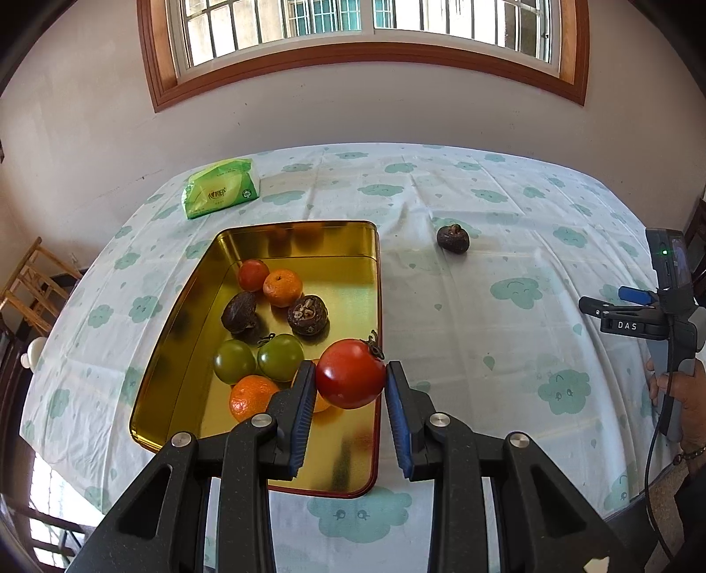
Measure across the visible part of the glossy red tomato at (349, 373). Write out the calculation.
Physical span ≈ 3.1 cm
Opposite edges: (340, 340), (360, 407)
Span in pixels = √((360 - 340)² + (407 - 340)²) = 70 px
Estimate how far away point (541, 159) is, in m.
0.707
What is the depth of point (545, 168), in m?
0.510
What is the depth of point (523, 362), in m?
0.201
